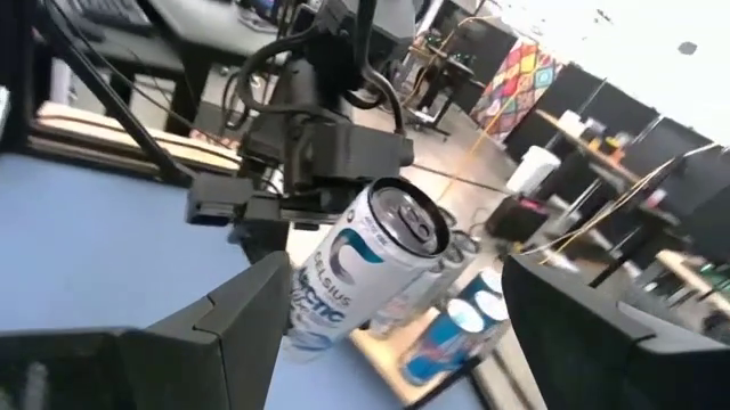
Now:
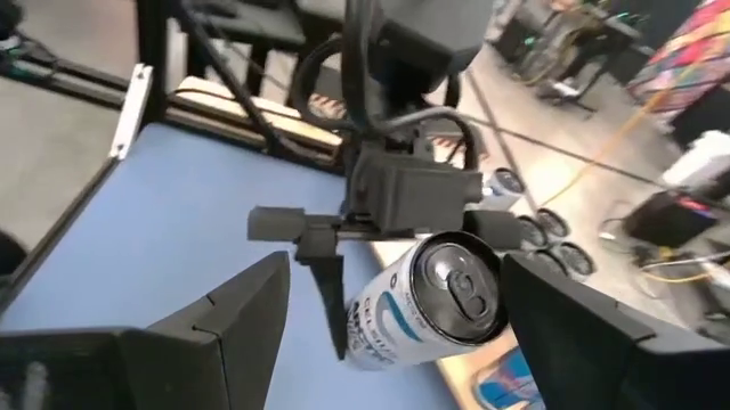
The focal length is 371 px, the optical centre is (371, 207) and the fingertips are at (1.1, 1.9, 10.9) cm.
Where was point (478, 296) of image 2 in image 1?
[422, 225]
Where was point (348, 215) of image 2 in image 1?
[290, 192]
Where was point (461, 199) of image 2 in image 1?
[397, 159]
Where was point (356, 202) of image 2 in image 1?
[300, 174]
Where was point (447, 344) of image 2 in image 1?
[405, 258]
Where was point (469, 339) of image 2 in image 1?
[421, 255]
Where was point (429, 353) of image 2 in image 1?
[384, 287]
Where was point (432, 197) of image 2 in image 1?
[375, 153]
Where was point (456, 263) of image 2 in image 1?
[401, 201]
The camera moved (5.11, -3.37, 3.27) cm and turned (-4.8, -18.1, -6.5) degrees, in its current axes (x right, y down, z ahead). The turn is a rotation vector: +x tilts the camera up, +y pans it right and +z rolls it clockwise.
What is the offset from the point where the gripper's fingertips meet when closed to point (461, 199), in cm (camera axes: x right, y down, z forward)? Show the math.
In image 1: (397, 159)
Lens distortion: small
Corrected for the turn = (397, 159) rotated by (4.8, 18.1, 6.5) degrees = (531, 132)
Shift in x = 531 − 461 = 70 px
Pixels from centre = 531 − 371 = 160 px
Depth = (focal length × move right − pixels from centre × move ahead) / shift = (371 × 5.11 − 160 × 3.27) / 70 = (1895.81 − 523.2) / 70 = 1372.61 / 70 = 19.6 cm
Right of the camera = (x − centre x) × depth / focal length = (461 − 371) × 19.6 / 371 = 4.8 cm
Down from the camera = (y − centre y) × depth / focal length = (199 − 207) × 19.6 / 371 = -0.4 cm
From the fingertips = (right, down, depth) − fingertips = (4.8, -0.4, 19.6) − (1.1, 1.9, 10.9) = (3.7, -2.3, 8.7) cm
Between the fingers? no
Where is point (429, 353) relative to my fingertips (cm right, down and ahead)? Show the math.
In image 1: (384, 287)
Lens distortion: small
Corrected for the turn = (384, 287) rotated by (4.8, 18.1, 6.5) degrees = (497, 266)
Shift in y = 266 − 353 = -87 px
Pixels from centre = 266 − 207 = 59 px
Depth = (focal length × move down − pixels from centre × move ahead) / shift = (371 × (-3.37) − 59 × 3.27) / (-87) = (-1250.27 − 192.93) / (-87) = -1443.2 / (-87) = 16.6 cm
Right of the camera = (x − centre x) × depth / focal length = (429 − 371) × 16.6 / 371 = 2.6 cm
Down from the camera = (y − centre y) × depth / focal length = (353 − 207) × 16.6 / 371 = 6.5 cm
From the fingertips = (right, down, depth) − fingertips = (2.6, 6.5, 16.6) − (1.1, 1.9, 10.9) = (1.5, 4.6, 5.7) cm
Between the fingers? no
